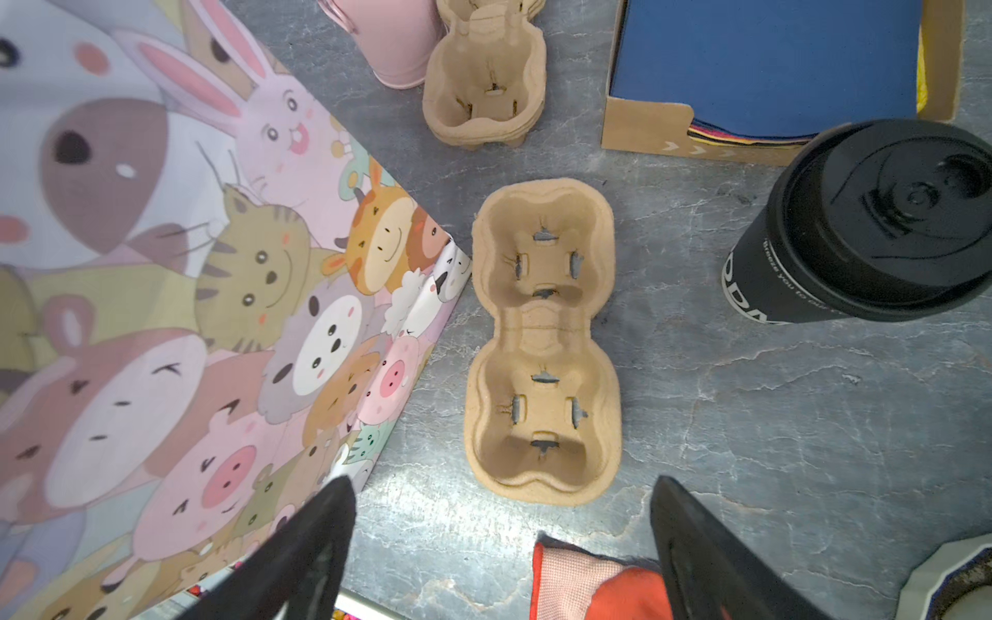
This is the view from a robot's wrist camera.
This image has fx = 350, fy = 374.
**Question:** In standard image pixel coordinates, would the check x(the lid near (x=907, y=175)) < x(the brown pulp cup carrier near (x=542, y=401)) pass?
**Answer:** No

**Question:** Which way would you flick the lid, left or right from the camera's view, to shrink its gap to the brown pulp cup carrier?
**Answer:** Left

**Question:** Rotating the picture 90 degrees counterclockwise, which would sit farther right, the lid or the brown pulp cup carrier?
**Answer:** The brown pulp cup carrier

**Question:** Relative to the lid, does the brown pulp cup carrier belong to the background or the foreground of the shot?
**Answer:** The background

